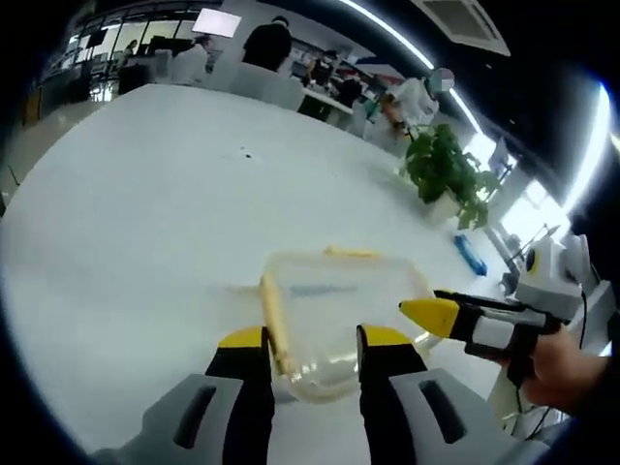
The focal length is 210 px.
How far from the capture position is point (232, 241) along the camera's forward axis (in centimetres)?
21.9

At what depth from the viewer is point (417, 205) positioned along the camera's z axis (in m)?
0.646

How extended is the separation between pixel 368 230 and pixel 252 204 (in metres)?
0.213

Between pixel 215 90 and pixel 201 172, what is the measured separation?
695mm

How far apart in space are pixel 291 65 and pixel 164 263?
296.7 cm

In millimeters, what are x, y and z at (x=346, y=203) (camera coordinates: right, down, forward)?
(59, -55, 403)

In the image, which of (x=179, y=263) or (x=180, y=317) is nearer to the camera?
(x=180, y=317)

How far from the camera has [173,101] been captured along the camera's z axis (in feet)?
1.406

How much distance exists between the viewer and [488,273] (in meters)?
0.627

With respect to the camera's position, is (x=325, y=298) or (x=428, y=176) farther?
(x=428, y=176)

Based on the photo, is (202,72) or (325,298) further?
(202,72)

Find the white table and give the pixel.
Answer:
(145, 213)

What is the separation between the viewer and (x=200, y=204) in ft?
0.756

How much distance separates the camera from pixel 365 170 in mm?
631

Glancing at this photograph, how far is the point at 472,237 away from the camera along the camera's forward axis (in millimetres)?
846

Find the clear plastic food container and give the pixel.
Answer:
[339, 315]

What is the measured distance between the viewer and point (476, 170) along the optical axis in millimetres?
478

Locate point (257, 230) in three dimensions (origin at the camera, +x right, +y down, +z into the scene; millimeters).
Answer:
(-74, -2, 249)

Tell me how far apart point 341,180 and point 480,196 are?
0.459m
